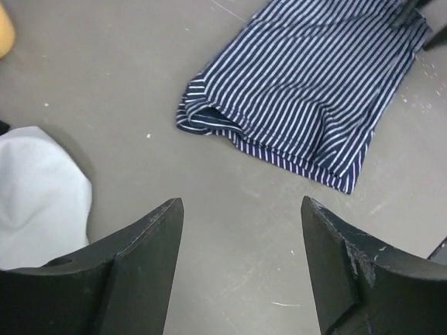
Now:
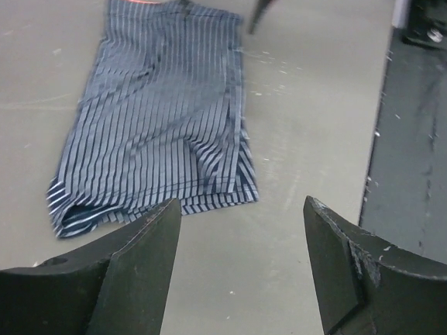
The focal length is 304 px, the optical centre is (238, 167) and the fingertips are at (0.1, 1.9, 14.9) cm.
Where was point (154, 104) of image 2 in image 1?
[312, 57]
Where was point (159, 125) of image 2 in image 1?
[306, 79]
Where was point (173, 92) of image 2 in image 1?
[333, 57]
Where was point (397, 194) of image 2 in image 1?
out of view
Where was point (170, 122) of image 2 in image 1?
[315, 82]
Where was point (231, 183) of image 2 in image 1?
[343, 168]
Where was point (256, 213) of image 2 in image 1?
[346, 201]
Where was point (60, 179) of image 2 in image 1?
[205, 77]
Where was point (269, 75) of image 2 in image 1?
[424, 88]
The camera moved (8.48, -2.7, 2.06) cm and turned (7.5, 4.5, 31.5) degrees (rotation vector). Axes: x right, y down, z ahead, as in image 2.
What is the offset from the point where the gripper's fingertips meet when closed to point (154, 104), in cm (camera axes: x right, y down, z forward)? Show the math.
In image 1: (312, 57)
Lens distortion: small
Corrected for the turn = (312, 57) rotated by (-7.5, -4.5, -31.5) degrees = (231, 84)
Parallax in x = 231 - 154 = 77 px
Pixels from centre = 231 - 238 = -7 px
Depth = (focal length * move right - pixels from centre * move ahead) / parallax = (304 * 8.48 - (-7) * 2.06) / 77 = (2577.92 - (-14.42)) / 77 = 2592.34 / 77 = 33.7 cm
Right of the camera = (x - centre x) * depth / focal length = (154 - 238) * 33.7 / 304 = -9.3 cm
Down from the camera = (y - centre y) * depth / focal length = (104 - 167) * 33.7 / 304 = -7.0 cm
From the fingertips = (right, down, depth) - fingertips = (-9.3, -7.0, 33.7) - (0.1, 1.9, 14.9) = (-9.4, -8.9, 18.8) cm
Between the fingers? no
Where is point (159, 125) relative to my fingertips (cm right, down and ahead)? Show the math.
In image 1: (306, 79)
Lens distortion: small
Corrected for the turn = (306, 79) rotated by (-7.5, -4.5, -31.5) degrees = (238, 104)
Parallax in x = 238 - 159 = 79 px
Pixels from centre = 238 - 238 = 0 px
Depth = (focal length * move right - pixels from centre * move ahead) / parallax = (304 * 8.48 - 0 * 2.06) / 79 = (2577.92 - 0) / 79 = 2577.92 / 79 = 32.6 cm
Right of the camera = (x - centre x) * depth / focal length = (159 - 238) * 32.6 / 304 = -8.5 cm
Down from the camera = (y - centre y) * depth / focal length = (125 - 167) * 32.6 / 304 = -4.5 cm
From the fingertips = (right, down, depth) - fingertips = (-8.5, -4.5, 32.6) - (0.1, 1.9, 14.9) = (-8.6, -6.4, 17.7) cm
Between the fingers? no
